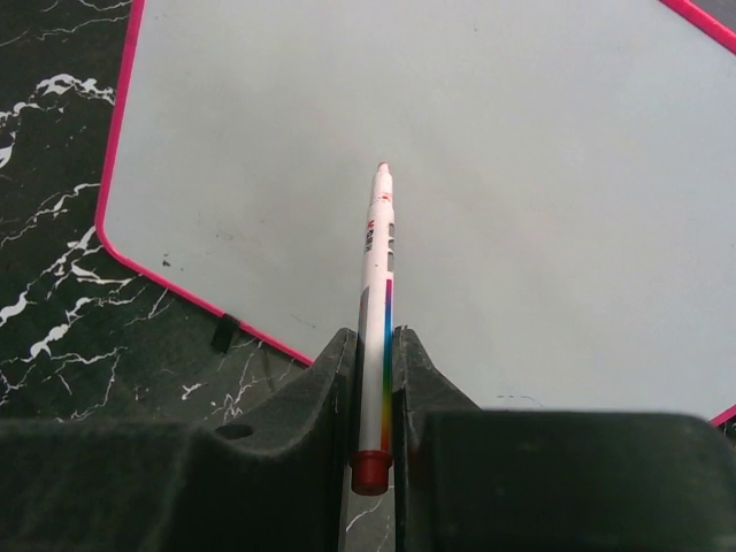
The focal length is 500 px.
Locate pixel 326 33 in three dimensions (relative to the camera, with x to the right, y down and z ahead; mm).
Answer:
(-19, -109, 227)

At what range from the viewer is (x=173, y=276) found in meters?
0.357

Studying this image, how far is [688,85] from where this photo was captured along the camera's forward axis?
0.211 meters

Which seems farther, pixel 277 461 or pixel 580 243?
pixel 580 243

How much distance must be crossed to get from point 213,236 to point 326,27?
0.157 meters

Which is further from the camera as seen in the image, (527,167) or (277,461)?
(527,167)

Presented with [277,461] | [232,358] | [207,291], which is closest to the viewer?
[277,461]

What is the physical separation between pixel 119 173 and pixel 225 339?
140 mm

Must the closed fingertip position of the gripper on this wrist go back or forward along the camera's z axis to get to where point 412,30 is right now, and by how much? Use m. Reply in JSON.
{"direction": "forward", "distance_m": 0.070}

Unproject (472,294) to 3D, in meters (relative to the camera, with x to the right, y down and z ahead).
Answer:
(0.063, 0.011, 0.295)

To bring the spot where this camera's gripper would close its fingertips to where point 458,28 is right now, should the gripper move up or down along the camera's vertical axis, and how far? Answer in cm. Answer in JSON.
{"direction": "up", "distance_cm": 12.7}

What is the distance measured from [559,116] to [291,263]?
0.182 m

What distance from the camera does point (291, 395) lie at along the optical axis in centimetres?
9.5

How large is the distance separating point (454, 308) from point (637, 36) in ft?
0.556

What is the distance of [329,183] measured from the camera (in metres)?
0.281

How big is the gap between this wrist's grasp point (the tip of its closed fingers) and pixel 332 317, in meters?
0.193

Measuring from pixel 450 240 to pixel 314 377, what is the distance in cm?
18.7

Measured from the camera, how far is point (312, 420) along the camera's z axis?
0.079m

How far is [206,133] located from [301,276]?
0.102 metres

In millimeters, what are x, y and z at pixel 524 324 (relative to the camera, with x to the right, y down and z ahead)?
(97, 30, 300)

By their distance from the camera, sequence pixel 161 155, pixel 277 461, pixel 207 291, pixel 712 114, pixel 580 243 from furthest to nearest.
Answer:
pixel 207 291, pixel 161 155, pixel 580 243, pixel 712 114, pixel 277 461

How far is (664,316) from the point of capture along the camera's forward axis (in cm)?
28.0

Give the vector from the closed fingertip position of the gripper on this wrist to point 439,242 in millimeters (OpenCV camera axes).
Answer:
(39, -38, 130)

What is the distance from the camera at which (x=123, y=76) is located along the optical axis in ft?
0.921

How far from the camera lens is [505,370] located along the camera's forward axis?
324 millimetres

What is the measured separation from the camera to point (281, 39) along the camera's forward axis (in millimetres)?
242
